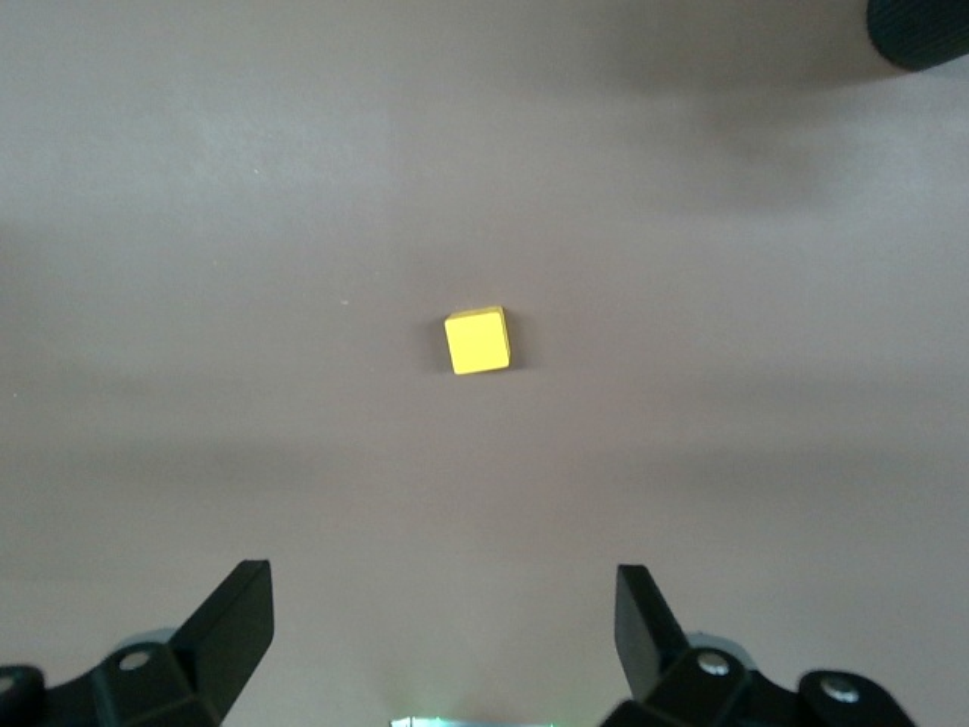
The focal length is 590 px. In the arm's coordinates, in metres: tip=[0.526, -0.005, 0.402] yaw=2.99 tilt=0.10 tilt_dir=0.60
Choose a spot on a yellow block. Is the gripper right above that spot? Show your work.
Yellow block: at (479, 347)
Where the gripper would land: (502, 357)
Error right in the picture ≈ -0.021 m
Error up in the picture ≈ 0.009 m
Picture right, in the arm's axes = (cos(yaw), sin(yaw)) = (cos(2.99), sin(2.99)) = (-0.989, 0.151)
Picture up, in the arm's axes = (-sin(yaw), cos(yaw)) = (-0.151, -0.989)
Move = error right * picture right + error up * picture up = -0.021 * (-0.989, 0.151) + 0.009 * (-0.151, -0.989) = (0.019, -0.012) m
New position = tip + move = (0.526, -0.005) + (0.019, -0.012) = (0.545, -0.017) m
Length of the move = sqrt(0.019^2 + (-0.012)^2) = 0.022 m
Lined up (within 0.02 m)? 0.022 >= 0.02, so no
